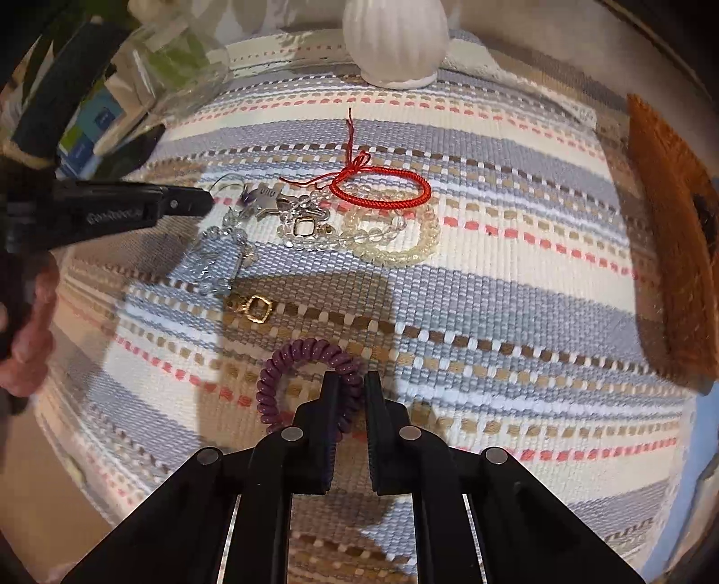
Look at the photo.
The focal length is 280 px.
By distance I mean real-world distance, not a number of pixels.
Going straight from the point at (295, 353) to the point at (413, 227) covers 3.7 in.
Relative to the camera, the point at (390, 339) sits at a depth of 5.3 in.
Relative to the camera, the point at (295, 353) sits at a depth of 5.2 in.
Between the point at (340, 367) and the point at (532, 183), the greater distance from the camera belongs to the point at (532, 183).
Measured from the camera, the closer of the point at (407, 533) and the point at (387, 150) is the point at (407, 533).
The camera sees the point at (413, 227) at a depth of 5.9 in.
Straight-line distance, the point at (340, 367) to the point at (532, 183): 6.9 in.
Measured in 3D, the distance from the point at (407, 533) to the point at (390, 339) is 4.1 in.
